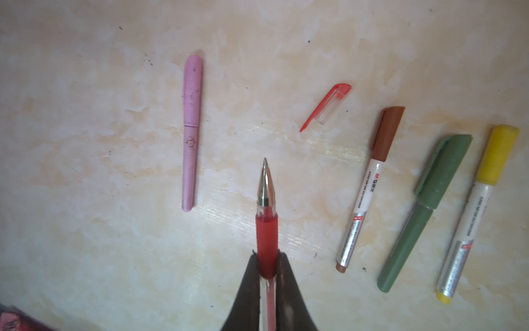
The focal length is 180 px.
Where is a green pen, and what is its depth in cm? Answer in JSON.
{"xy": [421, 215], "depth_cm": 15.0}
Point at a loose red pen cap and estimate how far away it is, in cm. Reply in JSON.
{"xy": [329, 106], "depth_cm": 16.0}
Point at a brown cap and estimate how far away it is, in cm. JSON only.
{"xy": [388, 135], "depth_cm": 14.6}
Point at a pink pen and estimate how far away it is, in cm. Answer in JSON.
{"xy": [191, 132], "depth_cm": 17.3}
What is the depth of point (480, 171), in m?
0.143
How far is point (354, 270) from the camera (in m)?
0.175
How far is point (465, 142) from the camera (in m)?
0.137
